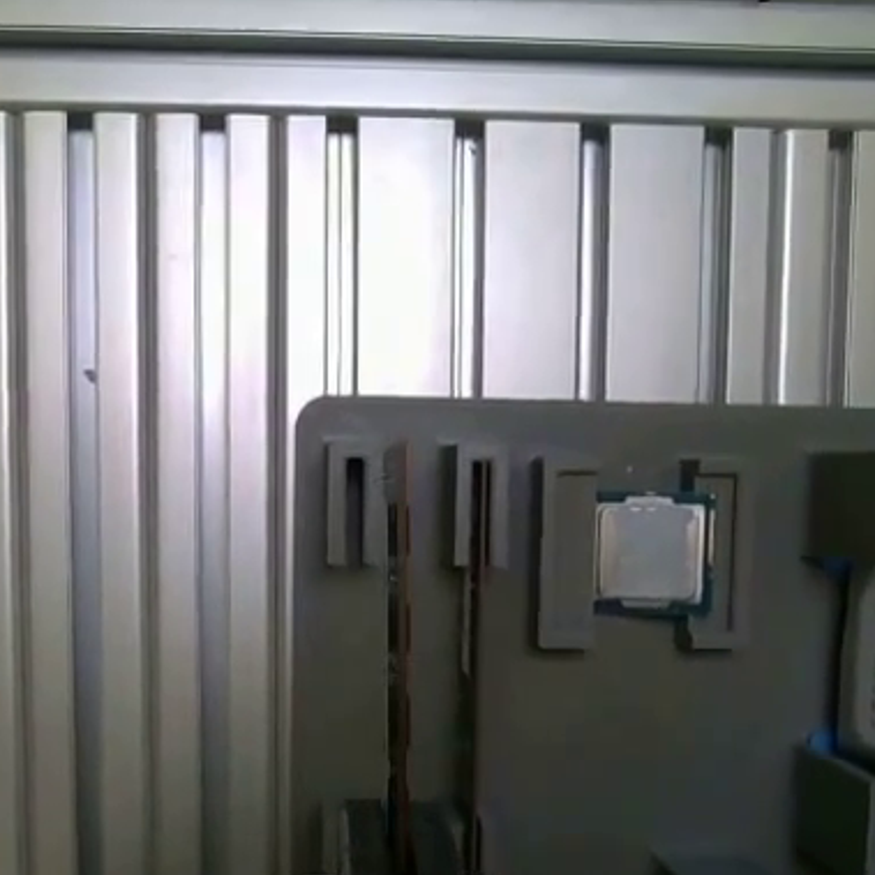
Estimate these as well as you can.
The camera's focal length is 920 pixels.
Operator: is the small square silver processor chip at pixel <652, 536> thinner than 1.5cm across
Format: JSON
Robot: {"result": false}
